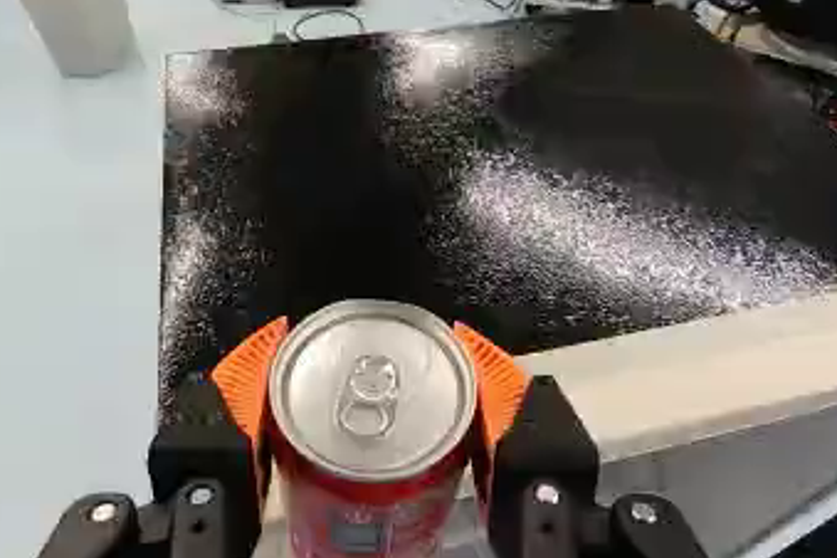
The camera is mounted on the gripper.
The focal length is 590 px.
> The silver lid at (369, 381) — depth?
Around 6.3 in
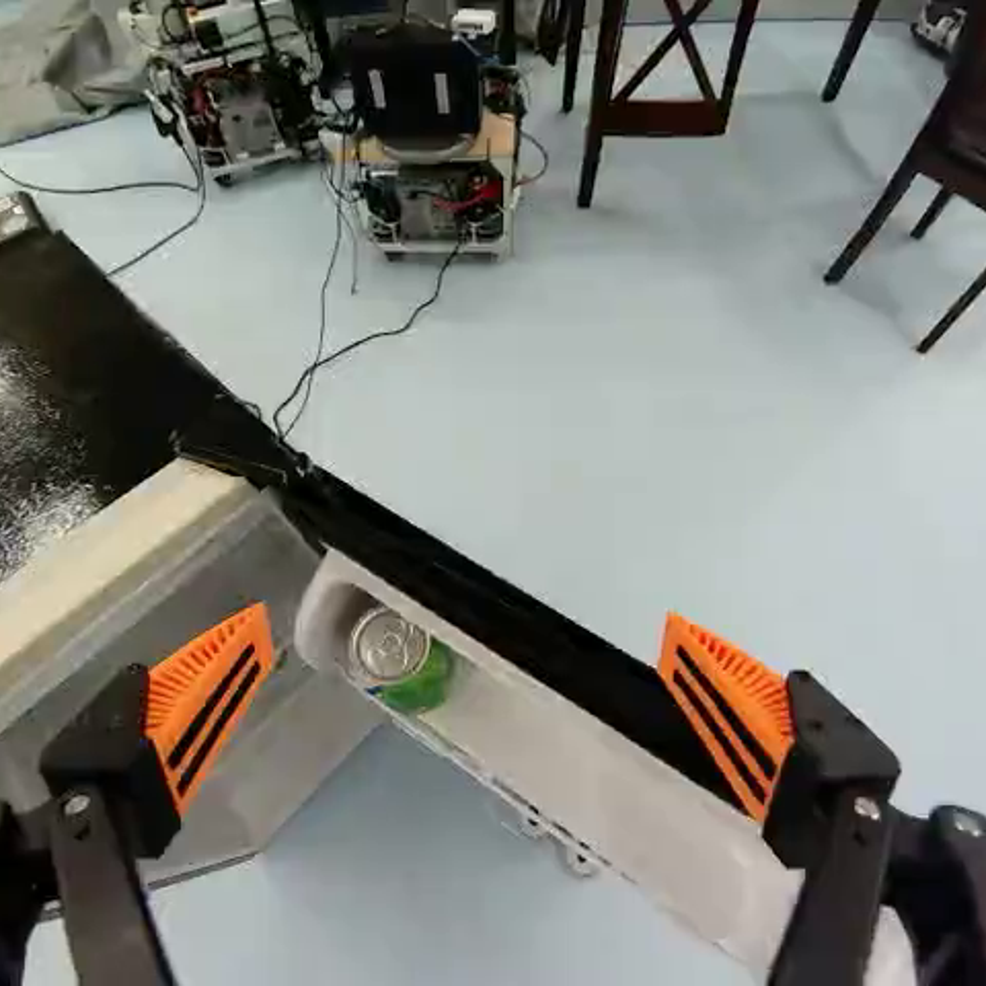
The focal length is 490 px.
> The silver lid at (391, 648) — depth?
Around 12.6 in
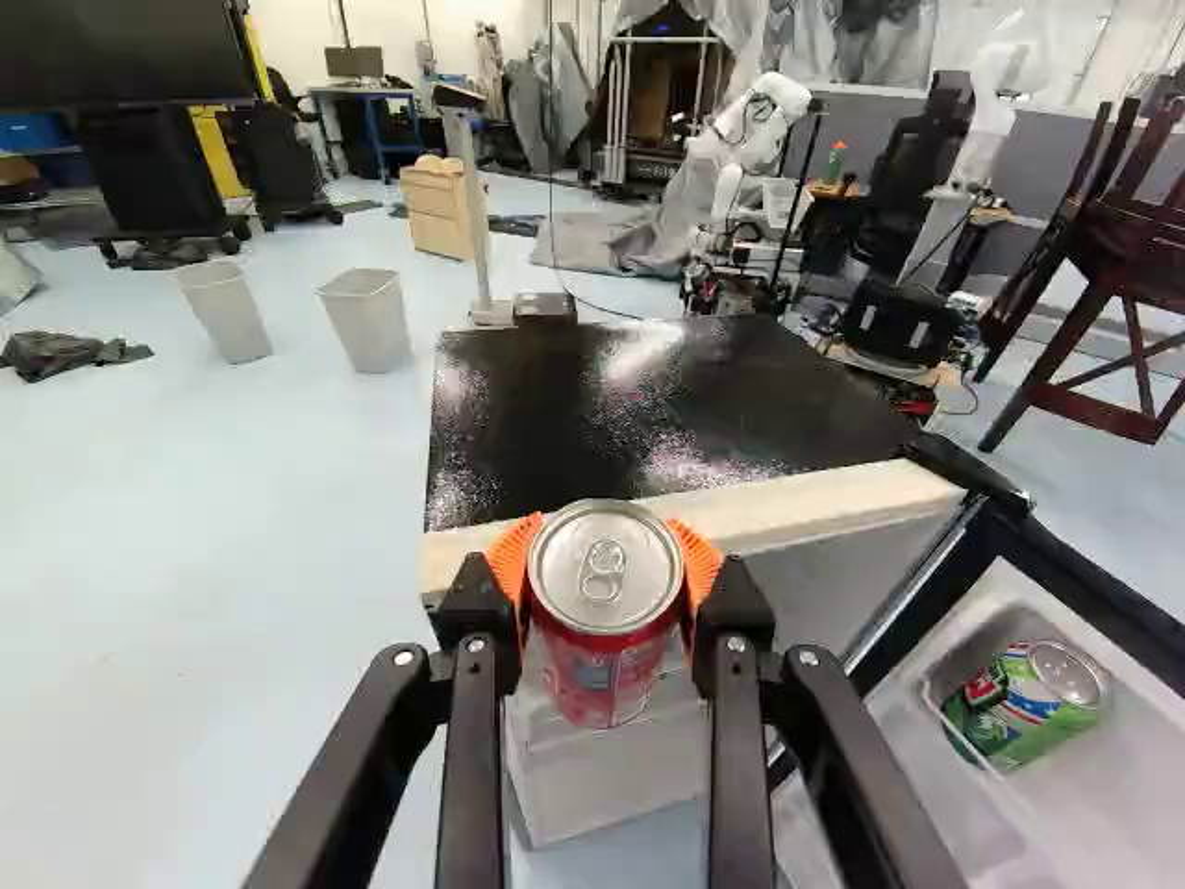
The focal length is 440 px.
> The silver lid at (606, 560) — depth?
Around 6.3 in
